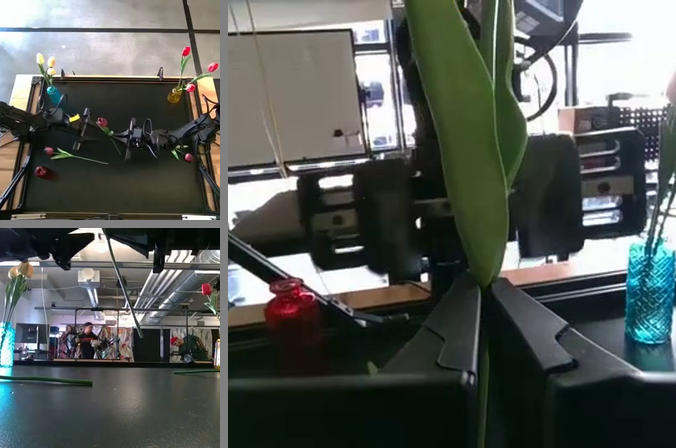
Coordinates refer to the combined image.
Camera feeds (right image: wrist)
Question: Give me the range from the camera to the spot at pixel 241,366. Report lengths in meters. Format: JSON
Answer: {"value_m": 0.51}

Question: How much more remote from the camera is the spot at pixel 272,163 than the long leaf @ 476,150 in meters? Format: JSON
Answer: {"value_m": 2.76}

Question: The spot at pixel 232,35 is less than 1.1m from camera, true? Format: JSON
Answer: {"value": false}

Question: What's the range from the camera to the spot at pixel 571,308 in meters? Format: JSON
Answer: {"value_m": 0.59}

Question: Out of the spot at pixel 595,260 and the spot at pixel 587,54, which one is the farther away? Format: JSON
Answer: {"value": "spot at pixel 587,54"}

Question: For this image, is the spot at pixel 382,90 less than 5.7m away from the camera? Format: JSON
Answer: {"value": true}

